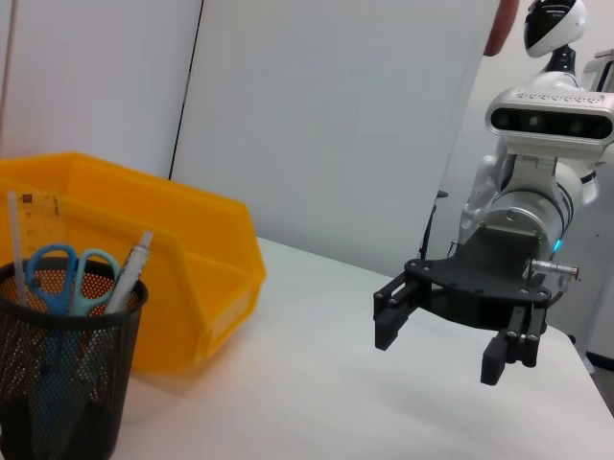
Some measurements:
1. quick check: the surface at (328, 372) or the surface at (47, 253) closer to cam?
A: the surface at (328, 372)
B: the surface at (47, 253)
B
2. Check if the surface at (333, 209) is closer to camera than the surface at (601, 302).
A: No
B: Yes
B
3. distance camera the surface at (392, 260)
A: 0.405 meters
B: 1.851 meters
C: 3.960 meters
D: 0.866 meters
D
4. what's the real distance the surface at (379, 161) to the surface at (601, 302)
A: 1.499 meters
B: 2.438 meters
A
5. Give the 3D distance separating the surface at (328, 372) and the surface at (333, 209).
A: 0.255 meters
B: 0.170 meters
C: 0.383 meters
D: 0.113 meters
C
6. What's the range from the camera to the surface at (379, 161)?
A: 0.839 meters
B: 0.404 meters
A
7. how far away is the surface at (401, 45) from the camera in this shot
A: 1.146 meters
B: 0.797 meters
B
